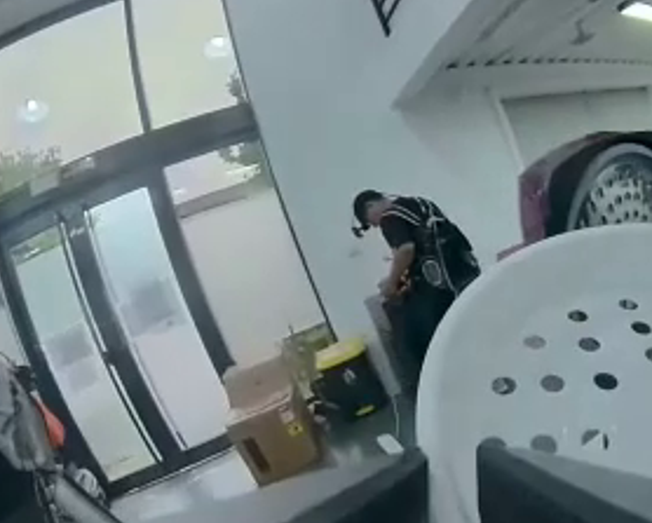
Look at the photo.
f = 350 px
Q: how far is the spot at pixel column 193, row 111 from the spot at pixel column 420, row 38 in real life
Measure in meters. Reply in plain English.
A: Close to 2.04 metres.
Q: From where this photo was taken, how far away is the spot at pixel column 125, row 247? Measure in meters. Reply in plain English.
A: Close to 3.07 metres.
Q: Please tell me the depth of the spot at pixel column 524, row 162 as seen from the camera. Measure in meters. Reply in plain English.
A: That's 3.28 metres.
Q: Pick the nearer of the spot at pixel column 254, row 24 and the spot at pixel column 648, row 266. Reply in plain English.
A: The spot at pixel column 648, row 266, by the look of it.
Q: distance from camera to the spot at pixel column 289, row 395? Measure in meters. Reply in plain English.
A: It's about 2.39 metres away.
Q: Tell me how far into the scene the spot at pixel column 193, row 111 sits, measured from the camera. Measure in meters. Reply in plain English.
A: That's 3.15 metres.
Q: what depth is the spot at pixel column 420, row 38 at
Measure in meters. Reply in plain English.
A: Roughly 2.34 metres.
